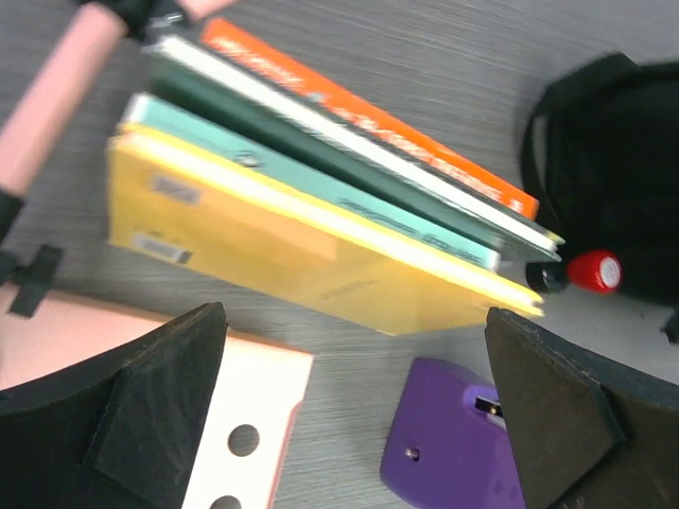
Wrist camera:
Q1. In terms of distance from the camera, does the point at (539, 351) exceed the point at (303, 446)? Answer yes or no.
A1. No

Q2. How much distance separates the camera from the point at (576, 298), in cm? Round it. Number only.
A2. 46

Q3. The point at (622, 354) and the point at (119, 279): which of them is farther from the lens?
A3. point at (622, 354)

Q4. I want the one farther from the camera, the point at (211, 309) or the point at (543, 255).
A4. point at (543, 255)

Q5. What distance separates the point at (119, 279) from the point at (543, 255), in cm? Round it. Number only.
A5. 26

